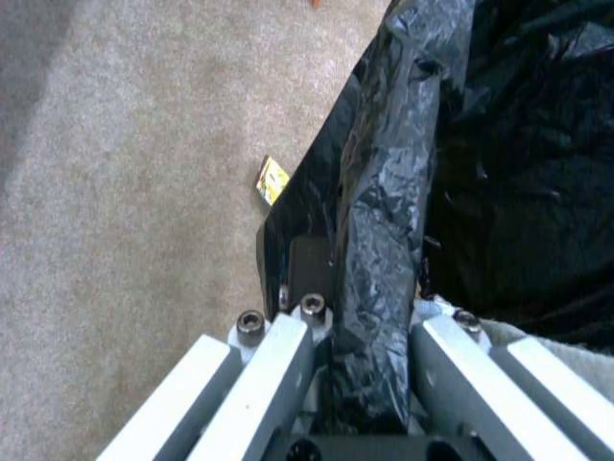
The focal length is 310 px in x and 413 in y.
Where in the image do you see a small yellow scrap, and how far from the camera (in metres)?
(272, 179), 0.583 metres

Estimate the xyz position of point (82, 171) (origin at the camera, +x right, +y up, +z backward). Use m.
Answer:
(-0.353, 0.071, -0.489)

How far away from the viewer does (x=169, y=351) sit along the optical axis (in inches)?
18.88

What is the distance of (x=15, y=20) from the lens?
0.500 m

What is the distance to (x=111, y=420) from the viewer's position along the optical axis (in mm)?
431

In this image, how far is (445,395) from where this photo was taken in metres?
0.076

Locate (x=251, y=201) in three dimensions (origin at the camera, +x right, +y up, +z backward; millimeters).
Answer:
(-102, 41, -583)

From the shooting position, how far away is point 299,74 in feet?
2.264

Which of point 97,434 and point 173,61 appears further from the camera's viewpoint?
point 173,61

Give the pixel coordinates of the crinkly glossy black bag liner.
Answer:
(377,212)

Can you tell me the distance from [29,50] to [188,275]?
37.2 cm

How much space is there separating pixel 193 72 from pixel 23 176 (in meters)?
0.297

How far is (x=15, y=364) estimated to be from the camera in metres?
0.408

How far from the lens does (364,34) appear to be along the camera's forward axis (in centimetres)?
79.0

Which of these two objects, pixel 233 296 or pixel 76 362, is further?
pixel 233 296

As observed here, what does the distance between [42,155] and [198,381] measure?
22.15 inches

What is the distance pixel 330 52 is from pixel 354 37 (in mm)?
90

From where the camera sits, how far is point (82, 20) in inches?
21.22

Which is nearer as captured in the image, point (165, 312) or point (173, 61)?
point (165, 312)
